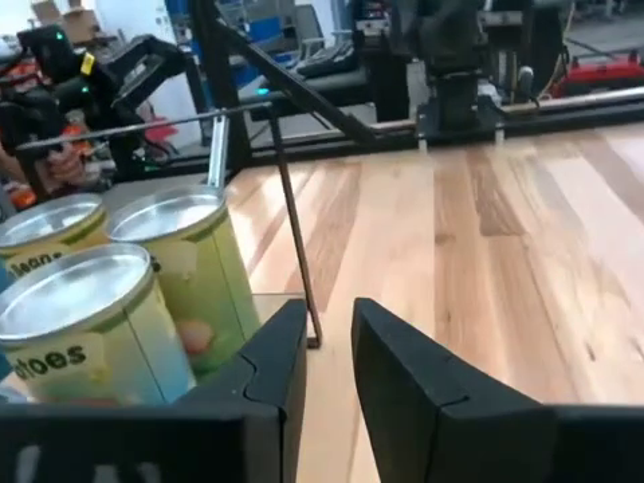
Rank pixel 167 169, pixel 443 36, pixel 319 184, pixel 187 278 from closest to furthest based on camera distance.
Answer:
pixel 187 278 < pixel 443 36 < pixel 319 184 < pixel 167 169

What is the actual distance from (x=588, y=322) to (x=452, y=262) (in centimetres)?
12.1

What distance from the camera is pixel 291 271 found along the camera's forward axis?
17.32 inches

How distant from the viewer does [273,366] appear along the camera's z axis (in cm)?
6.9

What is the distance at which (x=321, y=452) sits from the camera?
25.1 centimetres

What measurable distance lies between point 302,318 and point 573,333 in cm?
27.8

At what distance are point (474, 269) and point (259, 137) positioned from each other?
588 mm

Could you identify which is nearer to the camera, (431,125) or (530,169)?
(530,169)

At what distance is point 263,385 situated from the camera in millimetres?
63

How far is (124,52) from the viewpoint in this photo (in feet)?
2.56

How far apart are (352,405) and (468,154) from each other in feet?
1.59

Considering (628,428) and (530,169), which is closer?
(628,428)

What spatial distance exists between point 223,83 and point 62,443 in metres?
0.69

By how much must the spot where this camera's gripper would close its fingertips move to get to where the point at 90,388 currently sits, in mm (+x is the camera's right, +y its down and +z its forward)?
(-95, 40, 57)

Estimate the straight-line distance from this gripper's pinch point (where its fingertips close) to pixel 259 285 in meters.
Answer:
0.33

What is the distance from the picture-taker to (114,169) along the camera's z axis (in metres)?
0.84

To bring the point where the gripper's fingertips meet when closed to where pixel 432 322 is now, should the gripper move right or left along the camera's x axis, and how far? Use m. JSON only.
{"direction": "right", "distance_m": 0.081}

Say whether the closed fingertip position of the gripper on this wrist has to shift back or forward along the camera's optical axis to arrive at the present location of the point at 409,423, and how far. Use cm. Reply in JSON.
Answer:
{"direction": "back", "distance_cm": 4.2}

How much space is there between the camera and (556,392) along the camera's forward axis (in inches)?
10.42

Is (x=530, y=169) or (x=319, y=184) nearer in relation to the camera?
(x=530, y=169)

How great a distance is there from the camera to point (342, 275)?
0.42m

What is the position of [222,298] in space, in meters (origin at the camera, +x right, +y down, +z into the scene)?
(-0.057, 0.032, 0.245)

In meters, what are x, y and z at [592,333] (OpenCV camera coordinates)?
(0.180, 0.061, 0.302)

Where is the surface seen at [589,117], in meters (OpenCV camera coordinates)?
(0.383, -0.179, 0.650)

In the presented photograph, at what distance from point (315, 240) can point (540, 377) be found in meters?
0.27

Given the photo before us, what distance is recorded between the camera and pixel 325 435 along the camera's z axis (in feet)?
0.86

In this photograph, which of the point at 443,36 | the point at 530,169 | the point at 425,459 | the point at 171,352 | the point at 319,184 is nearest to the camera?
the point at 425,459
